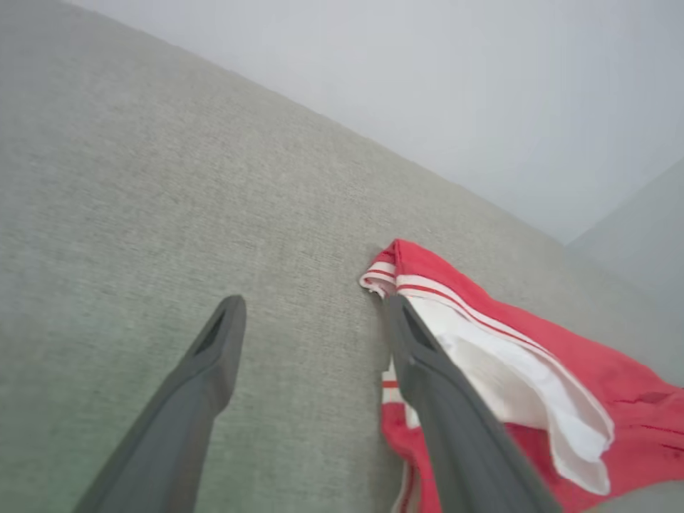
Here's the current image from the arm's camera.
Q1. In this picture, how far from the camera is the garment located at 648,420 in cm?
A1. 26.0 centimetres

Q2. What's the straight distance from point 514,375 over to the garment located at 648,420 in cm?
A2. 16.7 centimetres

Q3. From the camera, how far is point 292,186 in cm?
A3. 25.9 centimetres

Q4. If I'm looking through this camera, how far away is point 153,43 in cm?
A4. 32.5 centimetres

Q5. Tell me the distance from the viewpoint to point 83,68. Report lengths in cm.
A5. 24.7 centimetres

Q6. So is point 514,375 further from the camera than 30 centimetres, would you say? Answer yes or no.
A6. no

